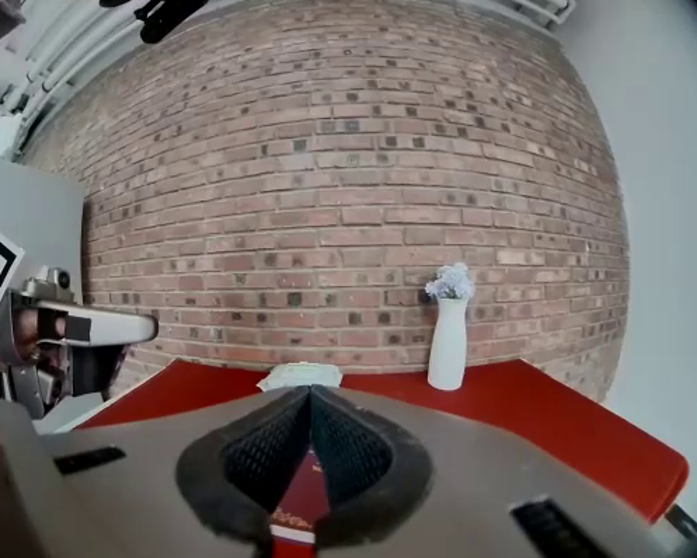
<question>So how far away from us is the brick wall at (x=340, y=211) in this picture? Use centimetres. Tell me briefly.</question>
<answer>Roughly 59.2 cm.</answer>
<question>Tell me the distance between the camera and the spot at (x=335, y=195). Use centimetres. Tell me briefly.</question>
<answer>58.8 cm or so.</answer>
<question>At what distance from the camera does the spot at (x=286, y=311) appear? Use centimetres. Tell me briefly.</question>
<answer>Roughly 59.4 cm.</answer>
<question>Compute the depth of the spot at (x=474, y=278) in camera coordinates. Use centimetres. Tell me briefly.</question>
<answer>Estimated at 62.2 cm.</answer>
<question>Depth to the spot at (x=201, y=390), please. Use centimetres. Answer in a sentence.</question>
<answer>The depth is 43.3 cm.</answer>
